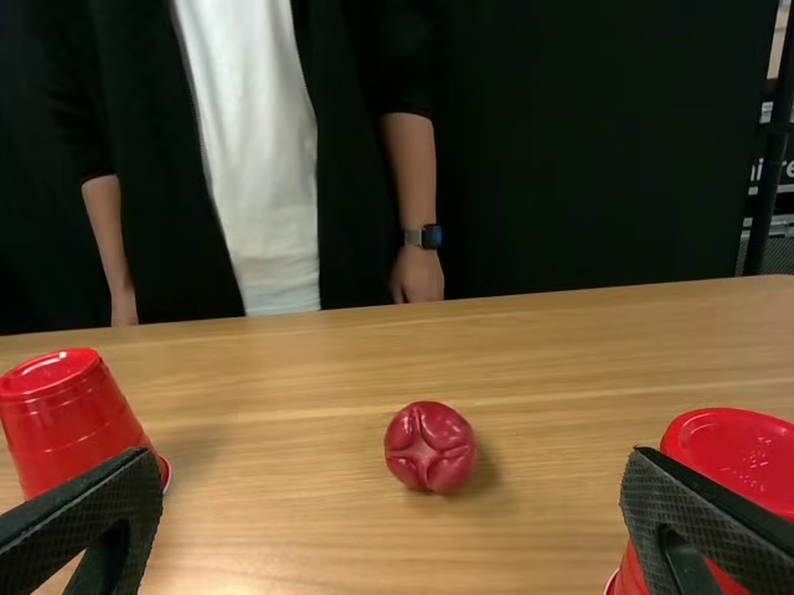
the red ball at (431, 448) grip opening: 2.4 inches
